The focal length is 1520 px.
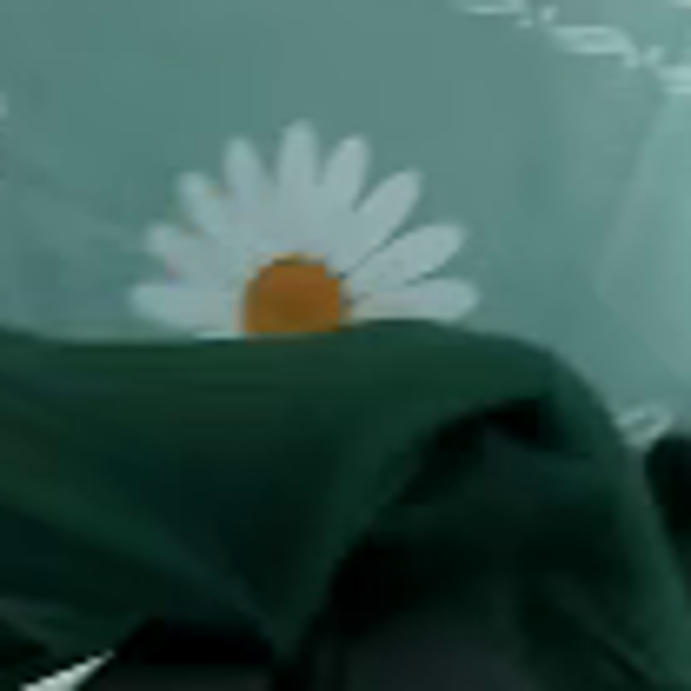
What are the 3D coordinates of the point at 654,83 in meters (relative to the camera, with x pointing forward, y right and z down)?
(0.464, 0.094, -0.080)

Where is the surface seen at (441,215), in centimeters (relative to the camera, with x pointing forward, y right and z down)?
(48.6, 3.1, -4.1)

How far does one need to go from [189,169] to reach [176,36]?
0.04 meters

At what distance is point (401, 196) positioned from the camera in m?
0.49

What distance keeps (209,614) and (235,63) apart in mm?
361

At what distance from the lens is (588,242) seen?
47.3cm

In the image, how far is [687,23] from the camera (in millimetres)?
460

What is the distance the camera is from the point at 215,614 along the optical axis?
0.16 metres

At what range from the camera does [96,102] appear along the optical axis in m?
0.52

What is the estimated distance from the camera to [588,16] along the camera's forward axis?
0.47 metres

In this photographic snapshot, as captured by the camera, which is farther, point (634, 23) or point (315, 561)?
point (634, 23)

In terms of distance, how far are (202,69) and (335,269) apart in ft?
0.27

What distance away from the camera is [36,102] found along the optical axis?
20.61 inches

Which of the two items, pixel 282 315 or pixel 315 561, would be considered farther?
pixel 282 315

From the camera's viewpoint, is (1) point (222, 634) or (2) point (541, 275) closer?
(1) point (222, 634)

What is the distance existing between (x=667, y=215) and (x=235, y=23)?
154 mm

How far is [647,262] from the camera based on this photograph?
468mm

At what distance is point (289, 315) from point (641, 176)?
0.401 feet

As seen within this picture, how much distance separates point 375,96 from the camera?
48.7 cm

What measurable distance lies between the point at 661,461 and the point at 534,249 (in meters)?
0.08

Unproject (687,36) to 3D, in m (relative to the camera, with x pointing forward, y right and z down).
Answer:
(0.461, 0.103, -0.093)
